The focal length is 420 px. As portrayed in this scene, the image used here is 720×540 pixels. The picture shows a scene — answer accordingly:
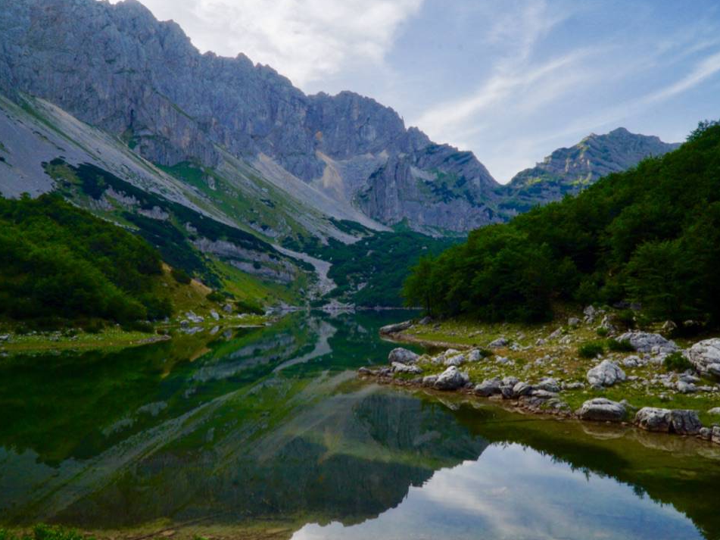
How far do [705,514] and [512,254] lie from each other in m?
47.9

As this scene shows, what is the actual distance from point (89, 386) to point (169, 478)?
22.8m

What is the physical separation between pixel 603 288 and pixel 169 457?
147 feet

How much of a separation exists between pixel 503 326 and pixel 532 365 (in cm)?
2357

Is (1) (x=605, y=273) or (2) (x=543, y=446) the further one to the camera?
(1) (x=605, y=273)

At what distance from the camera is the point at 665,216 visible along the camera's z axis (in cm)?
4464

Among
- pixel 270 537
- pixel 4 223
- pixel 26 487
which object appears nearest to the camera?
pixel 270 537

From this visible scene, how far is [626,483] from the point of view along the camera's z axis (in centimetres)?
1532

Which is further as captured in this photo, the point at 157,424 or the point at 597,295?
the point at 597,295

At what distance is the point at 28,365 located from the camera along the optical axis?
43.1 m

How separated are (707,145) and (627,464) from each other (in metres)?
58.6

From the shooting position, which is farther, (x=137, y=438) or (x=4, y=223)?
(x=4, y=223)

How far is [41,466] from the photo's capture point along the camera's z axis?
18016 mm

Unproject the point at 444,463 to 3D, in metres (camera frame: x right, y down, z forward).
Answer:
(3.79, 8.71, 18.88)

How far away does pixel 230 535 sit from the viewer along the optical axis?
12.7m

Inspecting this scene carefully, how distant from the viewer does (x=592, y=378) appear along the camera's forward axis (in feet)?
86.9

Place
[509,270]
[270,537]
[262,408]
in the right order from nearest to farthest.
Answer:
[270,537] → [262,408] → [509,270]

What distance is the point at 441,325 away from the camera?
70.4 m

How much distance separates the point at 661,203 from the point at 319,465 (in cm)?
4757

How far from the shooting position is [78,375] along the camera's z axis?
130 ft

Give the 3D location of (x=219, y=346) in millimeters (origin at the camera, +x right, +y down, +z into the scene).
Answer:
(-21358, 11675, 64847)

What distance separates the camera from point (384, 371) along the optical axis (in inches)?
1574

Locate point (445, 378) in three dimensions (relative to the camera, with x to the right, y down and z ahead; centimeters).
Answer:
(673, 849, 3292)
